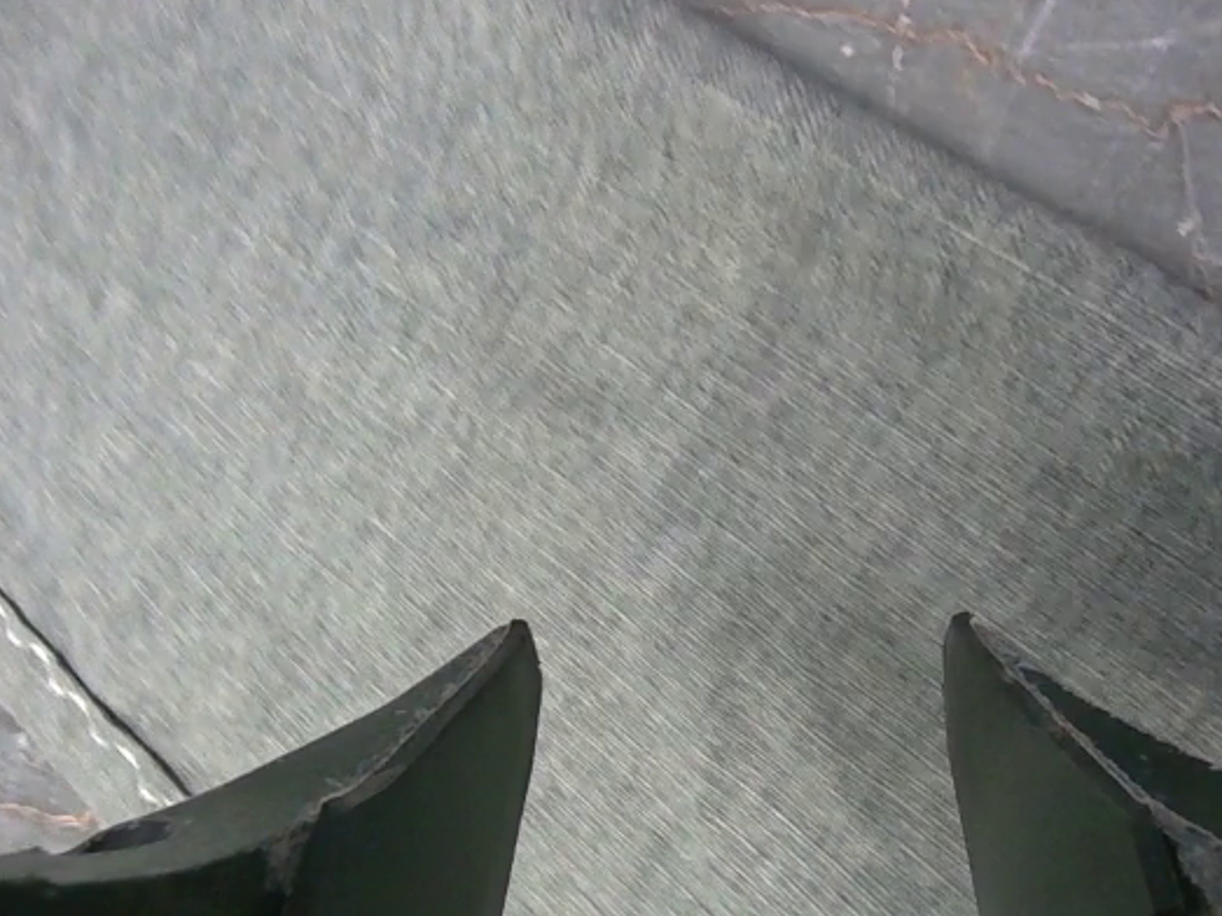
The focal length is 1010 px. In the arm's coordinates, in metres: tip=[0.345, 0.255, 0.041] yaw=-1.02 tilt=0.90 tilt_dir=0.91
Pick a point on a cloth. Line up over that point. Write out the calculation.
Cloth: at (372, 311)
Going straight down, the gripper lands at: (814, 617)
Offset right in the picture ~ -0.101 m
Offset up in the picture ~ 0.060 m
Picture right, in the arm's axes = (cos(yaw), sin(yaw)) = (cos(-1.02), sin(-1.02)) = (0.523, -0.852)
Picture up, in the arm's axes = (-sin(yaw), cos(yaw)) = (0.852, 0.523)
Move = offset right * picture right + offset up * picture up = -0.101 * (0.523, -0.852) + 0.060 * (0.852, 0.523) = (-0.002, 0.117) m
Target = tip + move = (0.345, 0.255) + (-0.002, 0.117) = (0.343, 0.372) m
Length of the move = sqrt((-0.002)**2 + 0.117**2) = 0.117 m
Lined up before the move (within 0.02 m)? 0.117 >= 0.02, so no
